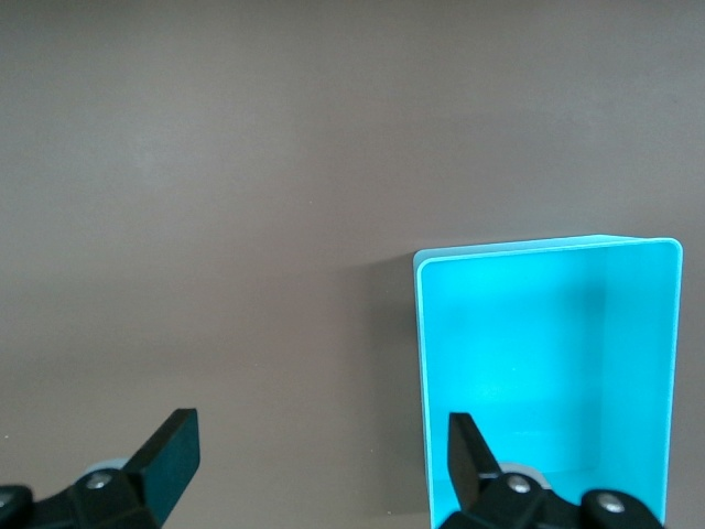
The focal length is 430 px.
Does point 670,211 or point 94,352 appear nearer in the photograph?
point 670,211

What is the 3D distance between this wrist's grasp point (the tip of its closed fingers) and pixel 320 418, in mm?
387

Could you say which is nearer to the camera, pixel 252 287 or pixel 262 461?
pixel 252 287

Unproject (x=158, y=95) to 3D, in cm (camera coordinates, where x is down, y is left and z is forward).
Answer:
(-18.4, 21.3, 45.6)

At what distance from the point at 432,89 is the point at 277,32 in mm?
174

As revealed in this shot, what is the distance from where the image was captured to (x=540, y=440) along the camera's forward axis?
1.747ft

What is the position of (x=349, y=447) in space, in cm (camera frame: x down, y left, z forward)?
(22.9, 0.7, 53.5)

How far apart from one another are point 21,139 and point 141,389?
31.5 cm

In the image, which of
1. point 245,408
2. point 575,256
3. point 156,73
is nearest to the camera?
point 156,73

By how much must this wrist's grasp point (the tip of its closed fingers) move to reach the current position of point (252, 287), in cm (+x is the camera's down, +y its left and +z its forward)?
(-3.6, 10.8, 33.2)

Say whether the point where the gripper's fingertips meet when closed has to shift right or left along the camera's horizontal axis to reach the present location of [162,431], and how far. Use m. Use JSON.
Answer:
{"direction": "left", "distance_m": 0.048}

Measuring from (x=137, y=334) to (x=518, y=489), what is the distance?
50.6 cm

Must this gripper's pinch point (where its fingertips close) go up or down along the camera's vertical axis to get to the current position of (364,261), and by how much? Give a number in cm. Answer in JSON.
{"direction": "up", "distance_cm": 6.5}

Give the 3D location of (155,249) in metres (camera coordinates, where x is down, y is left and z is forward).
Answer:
(-0.019, 0.229, 0.488)

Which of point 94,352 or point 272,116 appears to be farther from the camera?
point 94,352

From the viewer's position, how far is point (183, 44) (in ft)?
1.464

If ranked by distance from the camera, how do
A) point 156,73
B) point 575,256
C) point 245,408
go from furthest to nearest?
point 245,408 > point 575,256 > point 156,73

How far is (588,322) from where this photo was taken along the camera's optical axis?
50.3 centimetres

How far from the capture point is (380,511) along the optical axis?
21.78 inches

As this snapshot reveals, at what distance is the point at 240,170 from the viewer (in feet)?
1.544

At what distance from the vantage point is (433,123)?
461 mm

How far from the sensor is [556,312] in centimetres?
50.1

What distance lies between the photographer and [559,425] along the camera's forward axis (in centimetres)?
52.9

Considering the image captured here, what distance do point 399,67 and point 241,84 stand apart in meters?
0.169

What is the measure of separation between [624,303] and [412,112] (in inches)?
12.40

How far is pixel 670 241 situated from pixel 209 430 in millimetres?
543

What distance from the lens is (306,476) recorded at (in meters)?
0.544
